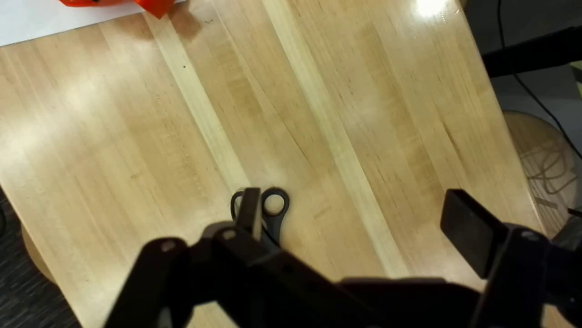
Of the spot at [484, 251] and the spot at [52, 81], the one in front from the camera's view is the spot at [484, 251].
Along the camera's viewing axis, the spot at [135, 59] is 40.9 centimetres out.
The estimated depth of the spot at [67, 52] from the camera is 41.1 centimetres.
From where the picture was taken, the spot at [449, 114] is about 40.1 centimetres away.
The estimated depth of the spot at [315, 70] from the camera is 40.0 centimetres.
